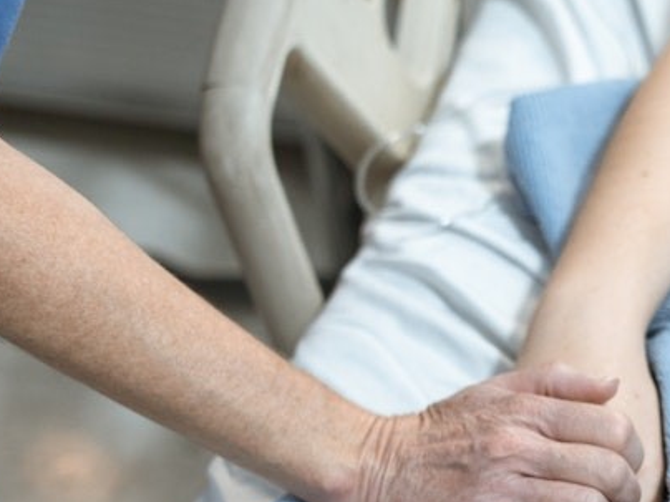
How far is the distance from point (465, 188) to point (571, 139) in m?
0.11

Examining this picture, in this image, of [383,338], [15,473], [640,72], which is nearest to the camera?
[383,338]

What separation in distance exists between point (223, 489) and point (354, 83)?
362 millimetres

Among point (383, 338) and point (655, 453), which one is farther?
point (383, 338)

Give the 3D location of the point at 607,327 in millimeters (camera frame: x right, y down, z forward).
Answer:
(184, 52, 971)

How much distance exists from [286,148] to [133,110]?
23 centimetres

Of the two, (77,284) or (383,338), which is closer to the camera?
(77,284)

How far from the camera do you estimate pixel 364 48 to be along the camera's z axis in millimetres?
1239

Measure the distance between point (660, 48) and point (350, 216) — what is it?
458mm

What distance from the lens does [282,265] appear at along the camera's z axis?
44.4 inches

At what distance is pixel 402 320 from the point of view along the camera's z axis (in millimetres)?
1125

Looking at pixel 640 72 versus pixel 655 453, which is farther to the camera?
pixel 640 72

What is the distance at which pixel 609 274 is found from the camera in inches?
39.6

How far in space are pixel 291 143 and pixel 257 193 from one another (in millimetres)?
1245

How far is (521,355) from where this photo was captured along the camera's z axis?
1.00m

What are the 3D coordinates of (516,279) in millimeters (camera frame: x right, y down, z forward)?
(142, 22, 1137)

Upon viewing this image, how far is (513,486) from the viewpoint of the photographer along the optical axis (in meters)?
0.84

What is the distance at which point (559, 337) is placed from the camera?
98cm

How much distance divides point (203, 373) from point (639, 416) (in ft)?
0.95

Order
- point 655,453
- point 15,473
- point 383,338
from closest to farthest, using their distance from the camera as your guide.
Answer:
point 655,453, point 383,338, point 15,473

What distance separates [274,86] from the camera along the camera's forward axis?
41.4 inches

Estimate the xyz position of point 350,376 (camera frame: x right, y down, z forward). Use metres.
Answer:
(0.01, 0.09, 1.08)

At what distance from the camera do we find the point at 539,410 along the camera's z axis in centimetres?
85
